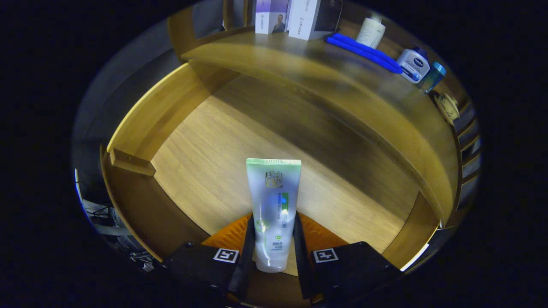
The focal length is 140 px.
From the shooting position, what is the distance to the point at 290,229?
11.7 centimetres

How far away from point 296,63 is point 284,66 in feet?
0.048

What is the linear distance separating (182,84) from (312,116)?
206mm

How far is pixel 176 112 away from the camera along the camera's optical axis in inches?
6.60

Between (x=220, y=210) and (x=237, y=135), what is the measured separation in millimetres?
117

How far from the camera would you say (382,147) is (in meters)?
0.081

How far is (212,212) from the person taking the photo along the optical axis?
155 mm

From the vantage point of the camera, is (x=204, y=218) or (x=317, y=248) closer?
(x=317, y=248)

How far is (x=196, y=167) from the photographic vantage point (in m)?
0.171

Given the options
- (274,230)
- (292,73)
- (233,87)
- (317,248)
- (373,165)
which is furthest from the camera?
(233,87)

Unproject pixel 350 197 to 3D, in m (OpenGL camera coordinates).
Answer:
(0.101, -0.059, -0.168)

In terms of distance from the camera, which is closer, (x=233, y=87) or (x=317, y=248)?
(x=317, y=248)

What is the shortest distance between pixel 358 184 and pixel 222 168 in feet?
0.617

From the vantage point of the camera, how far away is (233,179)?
0.553ft

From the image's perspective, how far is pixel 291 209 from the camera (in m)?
0.113

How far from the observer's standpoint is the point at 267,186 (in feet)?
0.351

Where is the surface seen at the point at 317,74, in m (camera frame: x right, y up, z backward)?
(0.034, 0.083, -0.094)

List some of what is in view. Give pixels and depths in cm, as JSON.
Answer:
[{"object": "tabletop", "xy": [308, 72], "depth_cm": 9.5}, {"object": "open drawer", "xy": [213, 154], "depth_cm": 17.7}, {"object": "tube", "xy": [274, 205], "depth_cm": 11.0}]
